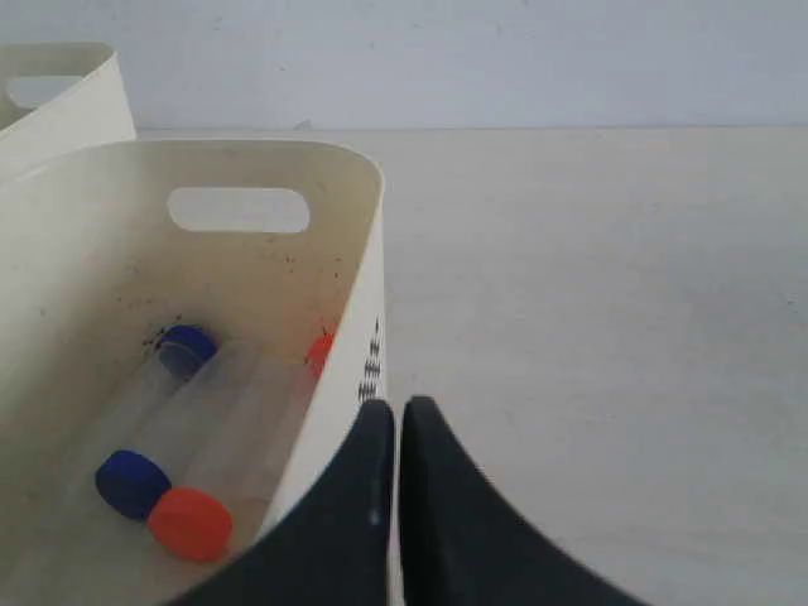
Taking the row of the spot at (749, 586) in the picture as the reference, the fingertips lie above it.
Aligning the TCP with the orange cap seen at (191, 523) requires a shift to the left.
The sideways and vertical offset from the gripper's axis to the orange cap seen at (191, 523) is 3.5 inches left and 4.7 inches down.
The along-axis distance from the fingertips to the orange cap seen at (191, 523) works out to 4.5 inches.
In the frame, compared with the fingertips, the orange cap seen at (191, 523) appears lower.
